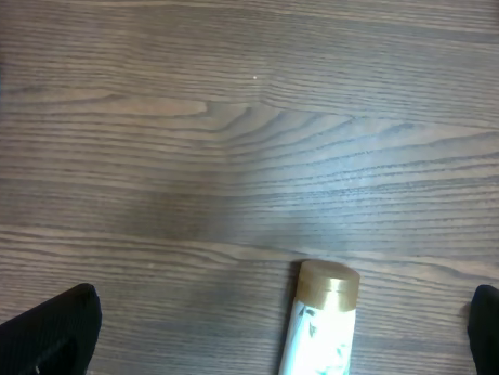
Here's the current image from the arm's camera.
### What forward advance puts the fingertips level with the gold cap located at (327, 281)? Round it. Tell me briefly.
Looks like 13 centimetres.

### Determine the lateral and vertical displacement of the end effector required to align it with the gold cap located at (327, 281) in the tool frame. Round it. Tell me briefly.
Move 4 centimetres right and 11 centimetres down.

